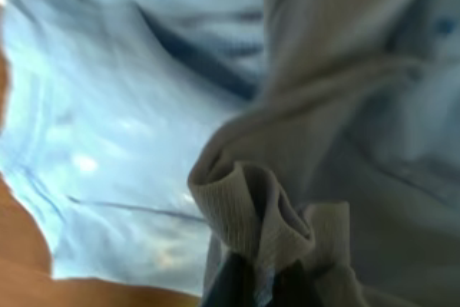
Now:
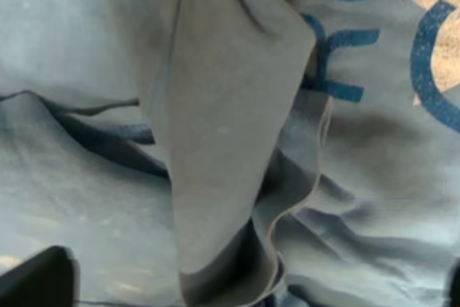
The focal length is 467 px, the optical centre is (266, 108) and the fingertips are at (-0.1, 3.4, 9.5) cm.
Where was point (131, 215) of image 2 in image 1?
[204, 126]
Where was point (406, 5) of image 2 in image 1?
out of view
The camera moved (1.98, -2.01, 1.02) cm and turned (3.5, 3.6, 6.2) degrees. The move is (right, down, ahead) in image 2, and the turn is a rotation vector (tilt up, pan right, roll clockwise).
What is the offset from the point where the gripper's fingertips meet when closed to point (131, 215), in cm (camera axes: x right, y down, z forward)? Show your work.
Same point in image 1: (204, 126)
Lens distortion: small
With the camera's turn undone = (204, 126) rotated by (-3.5, -3.6, -6.2) degrees = (177, 163)
Parallax in y = 163 - 215 = -52 px
Pixels from centre = 163 - 108 = 55 px
Depth = (focal length * move down - pixels from centre * move ahead) / parallax = (467 * (-2.01) - 55 * 1.02) / (-52) = (-938.67 - 56.1) / (-52) = -994.77 / (-52) = 19.1 cm
Right of the camera = (x - centre x) * depth / focal length = (131 - 266) * 19.1 / 467 = -5.5 cm
Down from the camera = (y - centre y) * depth / focal length = (215 - 108) * 19.1 / 467 = 4.4 cm
Offset = (right, down, depth) - fingertips = (-5.5, 4.4, 19.1) - (-0.1, 3.4, 9.5) = (-5.4, 1.0, 9.6) cm
Is that point where the fingertips would close? no
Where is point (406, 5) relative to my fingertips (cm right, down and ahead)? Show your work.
Same point in image 1: out of view, so can't triangulate
Depth ≈ 14.0 cm
Right of the camera = (x - centre x) * depth / focal length = (406 - 266) * 14.0 / 467 = 4.2 cm
Down from the camera = (y - centre y) * depth / focal length = (5 - 108) * 14.0 / 467 = -3.1 cm
Offset = (right, down, depth) - fingertips = (4.2, -3.1, 14.0) - (-0.1, 3.4, 9.5) = (4.3, -6.5, 4.5) cm
Is that point where the fingertips would close? no
